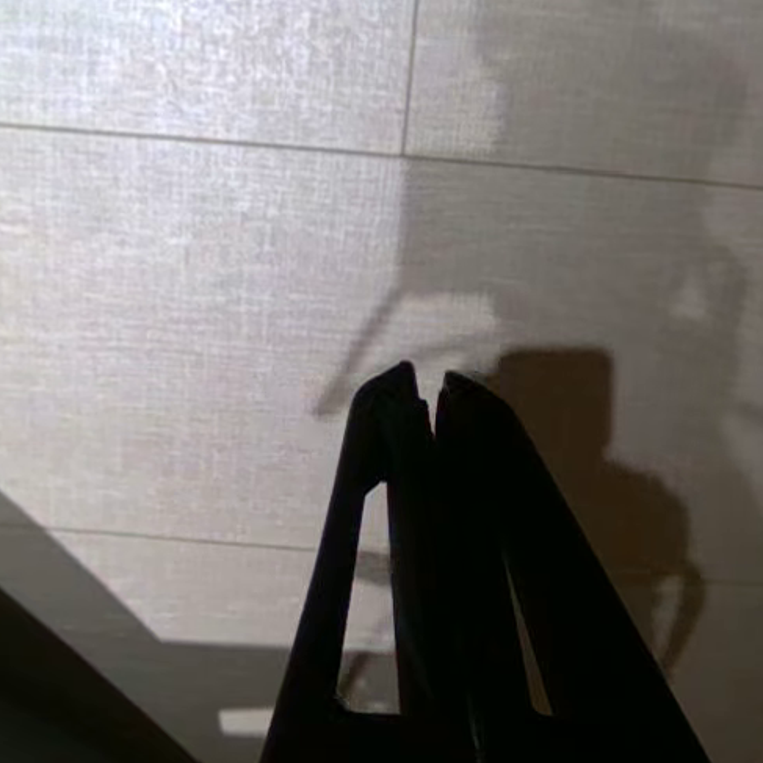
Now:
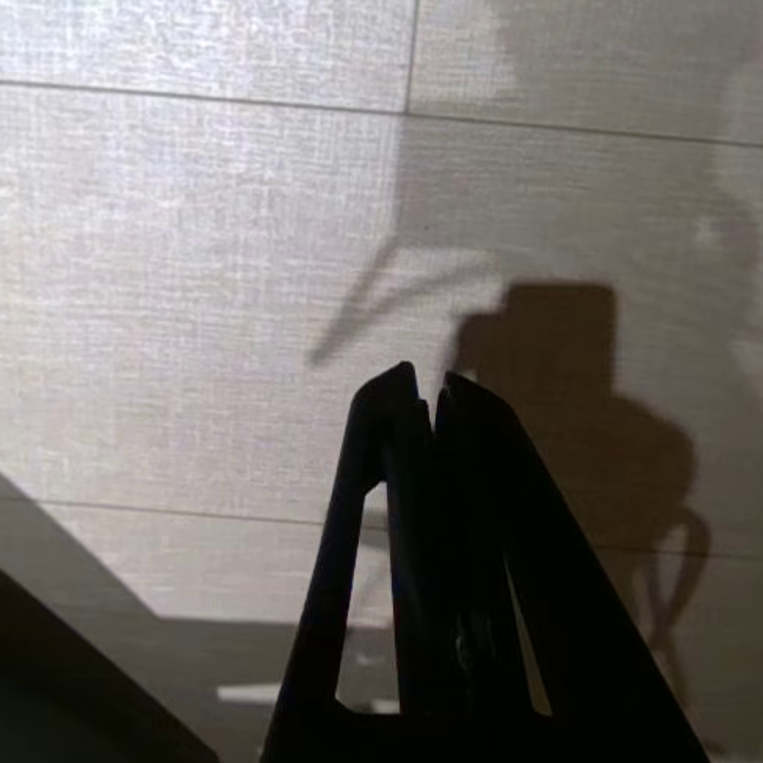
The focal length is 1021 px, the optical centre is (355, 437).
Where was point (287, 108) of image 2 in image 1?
[289, 150]
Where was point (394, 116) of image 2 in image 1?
[390, 158]
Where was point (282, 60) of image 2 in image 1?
[285, 105]
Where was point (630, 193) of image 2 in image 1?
[616, 230]
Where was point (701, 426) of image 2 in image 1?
[691, 452]
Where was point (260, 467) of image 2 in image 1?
[263, 495]
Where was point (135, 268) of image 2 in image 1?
[144, 302]
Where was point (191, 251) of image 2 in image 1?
[198, 285]
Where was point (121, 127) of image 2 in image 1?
[132, 168]
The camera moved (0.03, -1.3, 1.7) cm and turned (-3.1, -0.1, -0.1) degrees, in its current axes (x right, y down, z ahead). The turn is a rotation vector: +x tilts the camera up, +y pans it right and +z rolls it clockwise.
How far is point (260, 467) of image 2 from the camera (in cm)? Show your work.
In image 1: (263, 495)
Lens distortion: small
With the camera's turn undone = (263, 495) rotated by (3.1, 0.1, 0.1) degrees = (265, 440)
Parallax in y = 440 − 467 = -27 px
Pixels from centre = 440 − 437 = 3 px
Depth = (focal length × move down − pixels from centre × move ahead) ÷ parallax = (1021 × (-1.3) − 3 × 1.7) ÷ (-27) = (-1327.3 − 5.1) ÷ (-27) = -1332.4 ÷ (-27) = 49.3 cm
